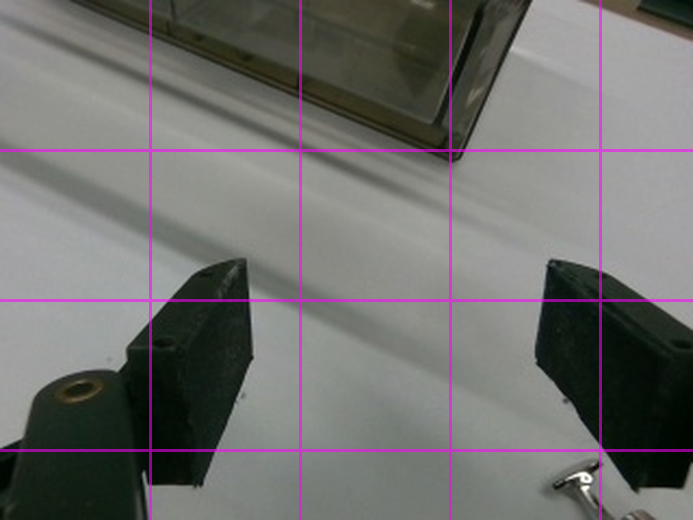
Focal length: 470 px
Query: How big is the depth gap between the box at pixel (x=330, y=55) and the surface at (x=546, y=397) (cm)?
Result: 5.7 centimetres
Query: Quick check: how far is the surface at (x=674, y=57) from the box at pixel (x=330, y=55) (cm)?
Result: 27.9 centimetres
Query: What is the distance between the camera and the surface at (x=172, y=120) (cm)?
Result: 19.6 centimetres
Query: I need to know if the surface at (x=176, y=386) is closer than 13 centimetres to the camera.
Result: yes
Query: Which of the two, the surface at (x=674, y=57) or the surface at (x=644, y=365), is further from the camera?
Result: the surface at (x=674, y=57)
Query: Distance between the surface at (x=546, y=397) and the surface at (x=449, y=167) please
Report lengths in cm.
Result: 10.6 centimetres
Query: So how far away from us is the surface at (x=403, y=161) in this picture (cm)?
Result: 20.5 centimetres
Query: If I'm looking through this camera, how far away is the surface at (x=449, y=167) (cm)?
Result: 20.7 centimetres
